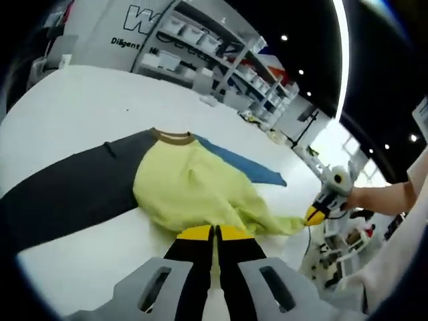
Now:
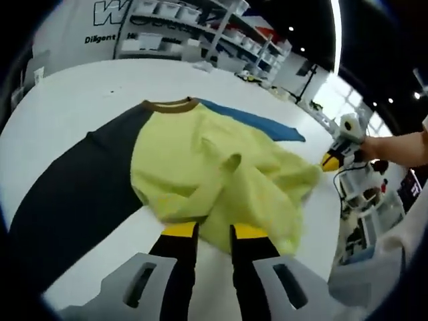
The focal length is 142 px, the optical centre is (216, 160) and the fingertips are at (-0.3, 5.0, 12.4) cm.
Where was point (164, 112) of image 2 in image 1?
[166, 141]
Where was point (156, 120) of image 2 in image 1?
[158, 148]
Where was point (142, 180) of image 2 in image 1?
[141, 192]
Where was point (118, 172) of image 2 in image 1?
[124, 180]
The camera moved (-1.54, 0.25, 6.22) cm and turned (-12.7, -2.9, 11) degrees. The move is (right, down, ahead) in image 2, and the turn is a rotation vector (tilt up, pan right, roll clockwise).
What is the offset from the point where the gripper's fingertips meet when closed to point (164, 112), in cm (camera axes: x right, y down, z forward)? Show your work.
In image 1: (166, 141)
Lens distortion: small
Corrected for the turn = (166, 141) rotated by (12.7, 2.9, -11) degrees = (166, 118)
Disparity in y = 118 - 112 = 6 px, too small to triangulate
Depth ≈ 25.2 cm
Right of the camera ≈ -10.3 cm
Down from the camera ≈ -9.3 cm
Offset = (right, down, depth) - fingertips = (-10.3, -9.3, 25.2) - (-0.3, 5.0, 12.4) = (-10.0, -14.3, 12.8) cm
Would the fingertips close on that exact spot? no
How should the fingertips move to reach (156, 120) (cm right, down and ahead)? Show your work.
In image 1: (158, 148)
Lens distortion: small
Corrected for the turn = (158, 148) rotated by (12.7, 2.9, -11) degrees = (160, 127)
Disparity in y = 127 - 120 = 7 px, too small to triangulate
Depth ≈ 22.7 cm
Right of the camera ≈ -10.5 cm
Down from the camera ≈ -6.9 cm
Offset = (right, down, depth) - fingertips = (-10.5, -6.9, 22.7) - (-0.3, 5.0, 12.4) = (-10.2, -11.9, 10.3) cm
Would the fingertips close on that exact spot? no
